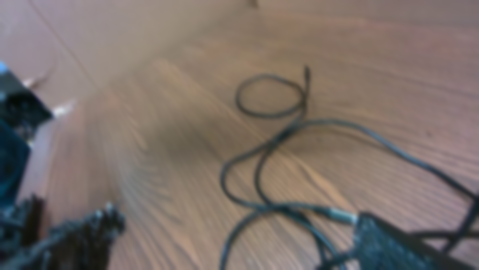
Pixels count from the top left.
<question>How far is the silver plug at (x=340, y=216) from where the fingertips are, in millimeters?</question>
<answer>184</answer>
